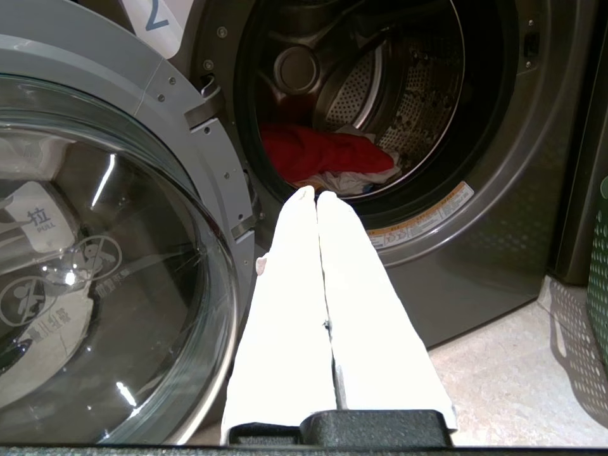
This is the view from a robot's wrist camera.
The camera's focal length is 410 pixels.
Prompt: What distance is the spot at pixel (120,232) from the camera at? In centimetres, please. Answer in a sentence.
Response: The spot at pixel (120,232) sits 41.5 centimeters from the camera.

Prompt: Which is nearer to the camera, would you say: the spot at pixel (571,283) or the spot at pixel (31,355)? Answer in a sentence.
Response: Of the spot at pixel (571,283) and the spot at pixel (31,355), the lower depth value goes to the spot at pixel (31,355).

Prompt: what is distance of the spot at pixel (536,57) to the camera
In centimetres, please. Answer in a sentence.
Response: The distance from the camera to the spot at pixel (536,57) is 65.5 centimeters.

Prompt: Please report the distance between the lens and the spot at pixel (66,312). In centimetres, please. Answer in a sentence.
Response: The depth at the spot at pixel (66,312) is 40.8 centimeters.

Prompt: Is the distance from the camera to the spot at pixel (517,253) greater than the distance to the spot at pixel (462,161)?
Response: yep

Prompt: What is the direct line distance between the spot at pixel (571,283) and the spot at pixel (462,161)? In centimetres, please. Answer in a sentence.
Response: The vector from the spot at pixel (571,283) to the spot at pixel (462,161) has a length of 45.7 centimeters.

